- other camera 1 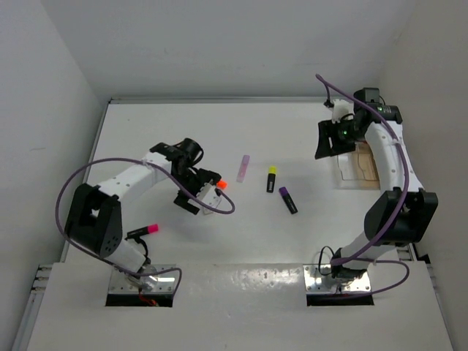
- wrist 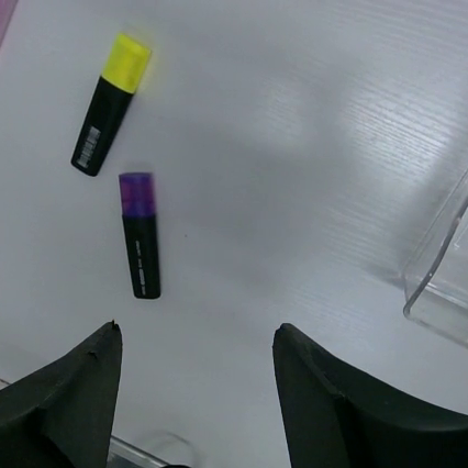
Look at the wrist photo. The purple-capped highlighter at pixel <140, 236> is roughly 0.026m across.
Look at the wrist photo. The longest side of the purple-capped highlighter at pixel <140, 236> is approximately 0.105m.
